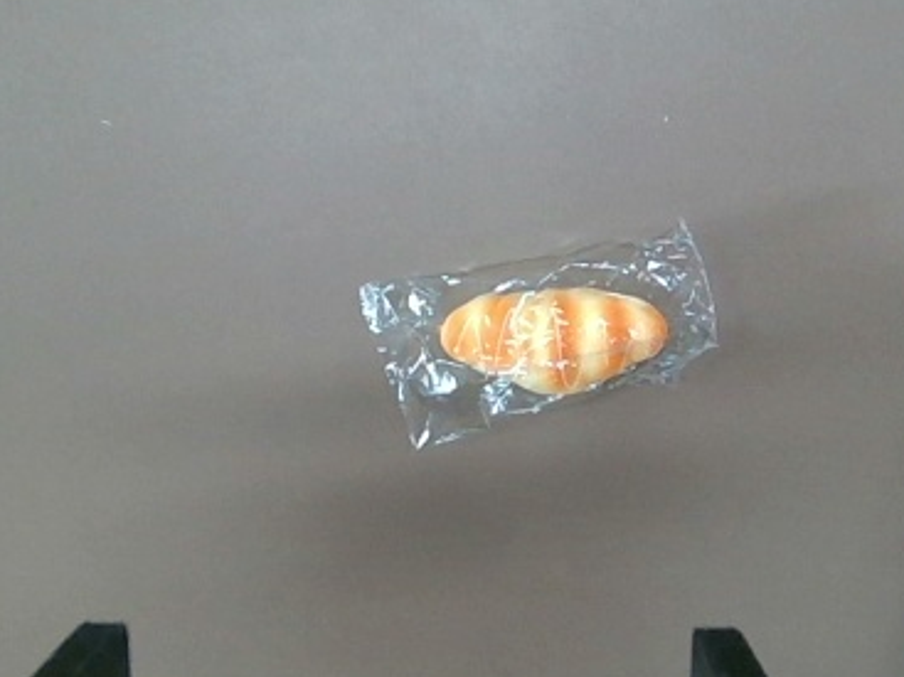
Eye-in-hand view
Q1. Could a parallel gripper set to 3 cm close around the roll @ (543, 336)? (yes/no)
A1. No

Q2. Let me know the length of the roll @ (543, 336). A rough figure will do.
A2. About 13 cm

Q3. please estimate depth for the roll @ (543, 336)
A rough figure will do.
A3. About 54 cm

